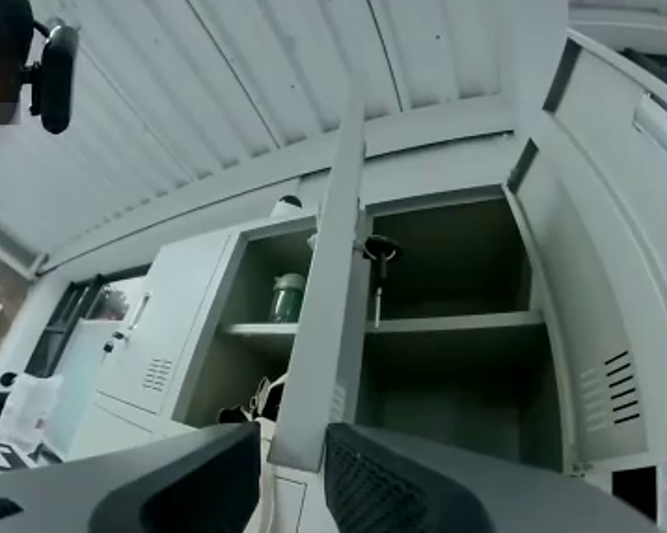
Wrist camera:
<question>Looking from the camera, how much further away is pixel (405, 263) than pixel (243, 405) (cm)? Answer in a sentence.</question>
<answer>Pixel (405, 263) is 11cm farther back.</answer>
<question>how far past pixel (295, 101) is pixel (79, 166), depth-wise
[cm] Tell me briefly.</question>
<answer>33cm more distance.</answer>
<question>What's the distance to pixel (315, 69) from the camera position (cm)? Answer in a sentence.</question>
<answer>Pixel (315, 69) sits about 125cm away.</answer>
<question>Between pixel (79, 274) and pixel (429, 343), which is further from where the shot was taken? Tell me briefly.</question>
<answer>Pixel (79, 274), by depth.</answer>
